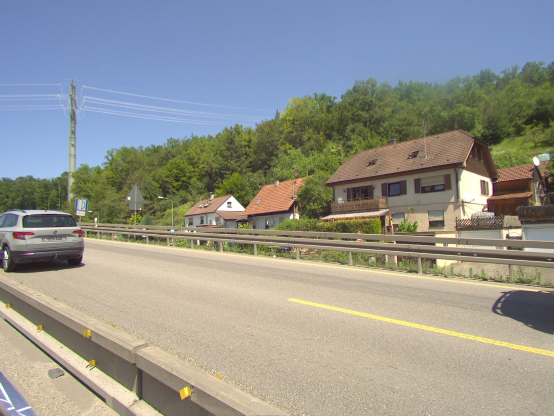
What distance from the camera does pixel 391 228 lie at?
29.4 m

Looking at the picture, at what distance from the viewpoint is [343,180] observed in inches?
1366

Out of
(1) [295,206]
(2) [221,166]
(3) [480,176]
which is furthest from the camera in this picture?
(2) [221,166]

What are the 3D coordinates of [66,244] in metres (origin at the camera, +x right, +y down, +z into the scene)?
(-4.86, 0.81, 7.88)

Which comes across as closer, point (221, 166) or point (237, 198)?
point (237, 198)

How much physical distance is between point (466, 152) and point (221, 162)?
59162 mm

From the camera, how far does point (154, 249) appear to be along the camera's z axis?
15.3m

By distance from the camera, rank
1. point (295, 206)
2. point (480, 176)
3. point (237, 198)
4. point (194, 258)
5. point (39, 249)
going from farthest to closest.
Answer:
point (237, 198)
point (295, 206)
point (480, 176)
point (194, 258)
point (39, 249)

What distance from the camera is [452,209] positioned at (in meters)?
27.4

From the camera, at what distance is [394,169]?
31.3 m

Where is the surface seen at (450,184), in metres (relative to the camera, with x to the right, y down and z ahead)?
(13.63, -1.81, 27.51)

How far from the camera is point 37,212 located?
812 cm

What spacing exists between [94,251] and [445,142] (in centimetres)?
3041

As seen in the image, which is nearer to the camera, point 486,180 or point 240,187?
point 486,180

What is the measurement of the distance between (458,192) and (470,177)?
306cm

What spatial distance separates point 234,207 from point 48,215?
5160cm

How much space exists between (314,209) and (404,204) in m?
10.4

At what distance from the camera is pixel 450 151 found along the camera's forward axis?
28982 millimetres

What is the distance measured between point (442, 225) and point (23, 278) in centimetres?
2788

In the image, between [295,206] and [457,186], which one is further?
[295,206]

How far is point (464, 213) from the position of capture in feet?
89.4

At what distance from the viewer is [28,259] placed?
24.3ft

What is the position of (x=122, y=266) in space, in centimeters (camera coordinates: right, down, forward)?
(-448, 164, 992)
